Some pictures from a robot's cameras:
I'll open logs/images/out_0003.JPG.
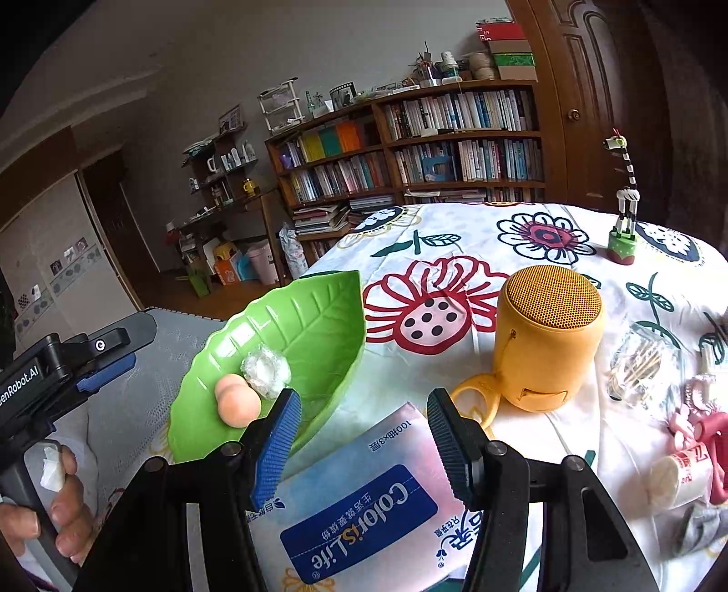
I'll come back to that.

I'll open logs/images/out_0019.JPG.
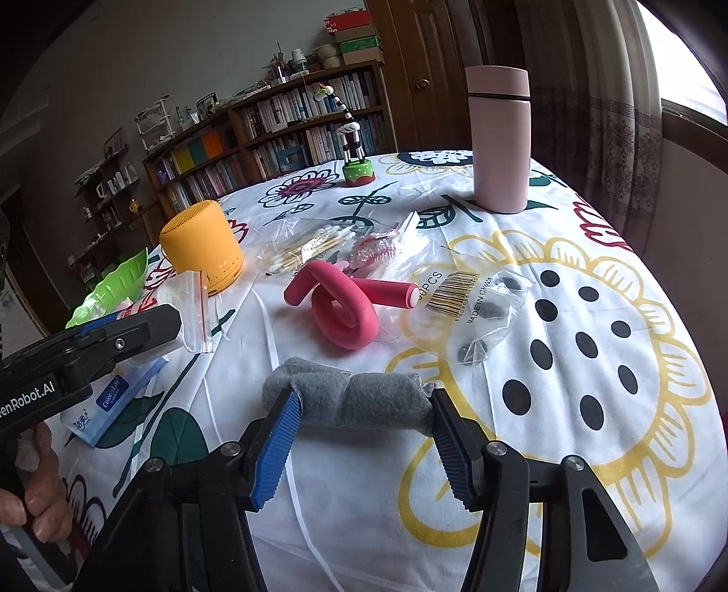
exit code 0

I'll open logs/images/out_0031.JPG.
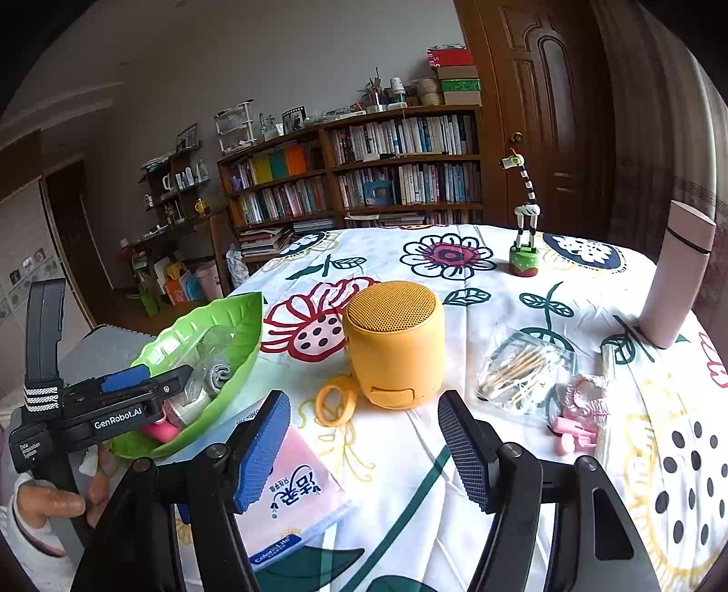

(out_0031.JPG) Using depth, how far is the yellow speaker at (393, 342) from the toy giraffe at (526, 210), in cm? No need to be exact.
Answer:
27 centimetres
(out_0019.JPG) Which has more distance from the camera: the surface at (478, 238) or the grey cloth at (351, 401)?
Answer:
the surface at (478, 238)
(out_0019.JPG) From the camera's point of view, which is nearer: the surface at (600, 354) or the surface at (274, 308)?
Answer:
the surface at (600, 354)
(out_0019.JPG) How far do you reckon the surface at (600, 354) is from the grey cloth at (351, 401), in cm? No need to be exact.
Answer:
15 centimetres
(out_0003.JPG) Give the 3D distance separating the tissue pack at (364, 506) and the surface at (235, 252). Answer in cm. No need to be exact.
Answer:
275 centimetres
